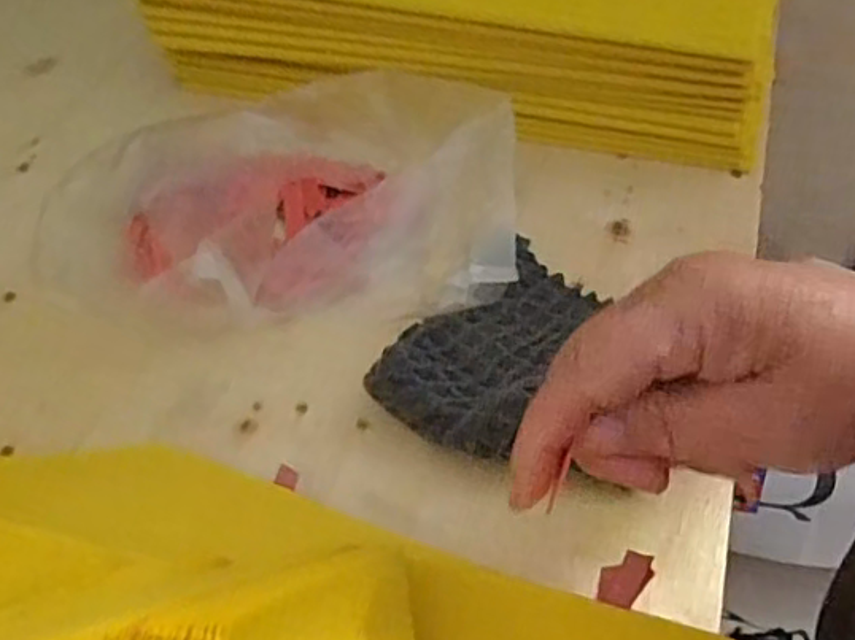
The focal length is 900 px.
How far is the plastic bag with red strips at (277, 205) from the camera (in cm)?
45.1
